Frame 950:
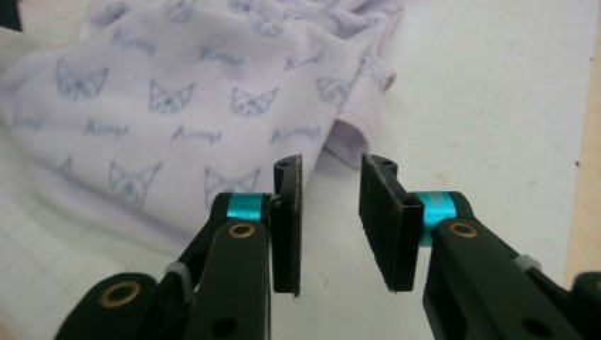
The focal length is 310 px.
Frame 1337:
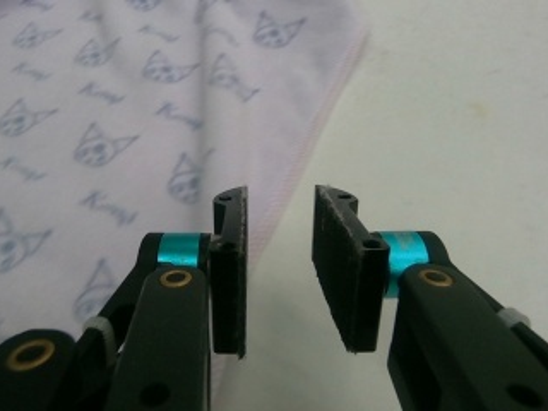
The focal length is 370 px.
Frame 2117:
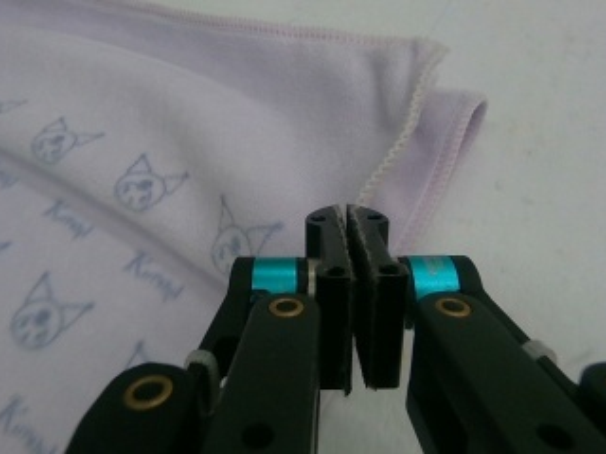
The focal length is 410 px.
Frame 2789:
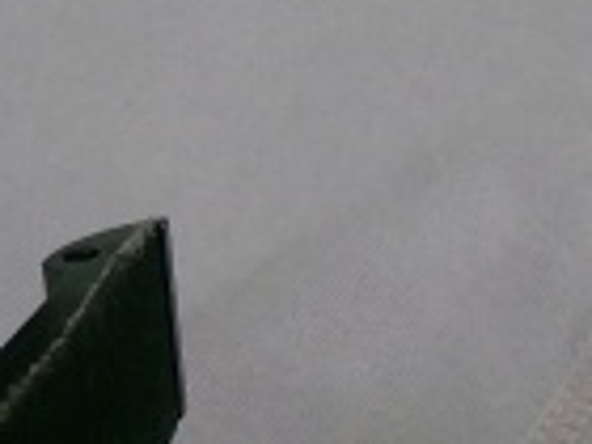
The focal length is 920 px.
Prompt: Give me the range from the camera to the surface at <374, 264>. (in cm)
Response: 16.6 cm

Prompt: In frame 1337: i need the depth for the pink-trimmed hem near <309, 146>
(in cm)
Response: 17.2 cm

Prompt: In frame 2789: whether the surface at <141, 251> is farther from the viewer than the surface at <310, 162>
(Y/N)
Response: N

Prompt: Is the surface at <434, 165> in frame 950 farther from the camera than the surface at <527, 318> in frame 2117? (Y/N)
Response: Y

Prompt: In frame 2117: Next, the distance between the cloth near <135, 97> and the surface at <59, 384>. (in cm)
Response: 12.1 cm

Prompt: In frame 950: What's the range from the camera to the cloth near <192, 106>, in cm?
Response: 16.9 cm

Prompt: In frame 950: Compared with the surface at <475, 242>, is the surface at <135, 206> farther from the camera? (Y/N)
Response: Y

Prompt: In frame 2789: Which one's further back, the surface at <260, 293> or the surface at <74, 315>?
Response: the surface at <260, 293>

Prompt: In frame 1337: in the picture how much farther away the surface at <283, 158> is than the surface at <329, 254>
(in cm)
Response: 7.3 cm

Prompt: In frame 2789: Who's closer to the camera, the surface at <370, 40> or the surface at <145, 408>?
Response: the surface at <145, 408>

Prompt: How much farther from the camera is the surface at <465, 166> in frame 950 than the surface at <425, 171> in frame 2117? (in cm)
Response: 4.8 cm

